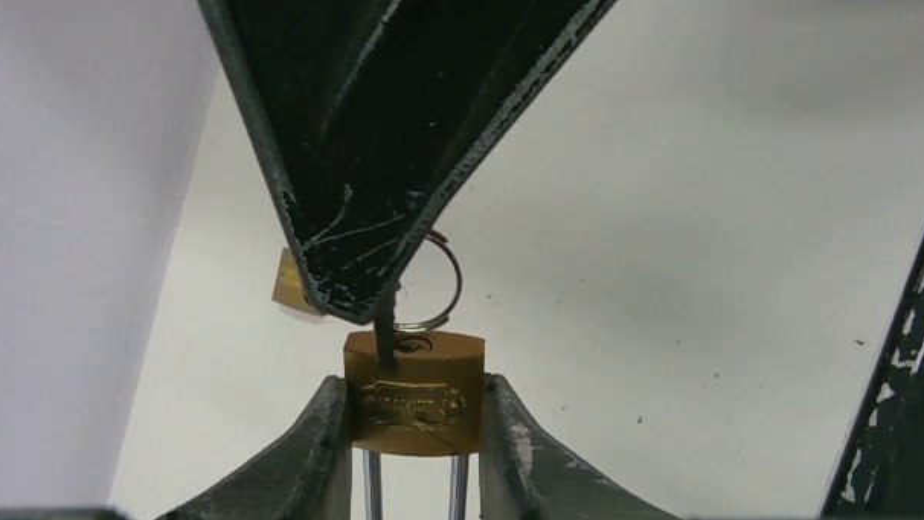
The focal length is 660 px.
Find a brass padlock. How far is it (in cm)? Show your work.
Pixel: (415, 403)
Opposite edges: (414, 333), (414, 455)
Size in the image = 455 − 333 = 122 px
Actual size ≈ 2.7 cm
Distance = focal length × actual size / size in the image = 660 × 2.7 / 122 = 14.6 cm
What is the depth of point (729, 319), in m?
0.350
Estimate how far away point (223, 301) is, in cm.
69.0
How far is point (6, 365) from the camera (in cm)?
72.0
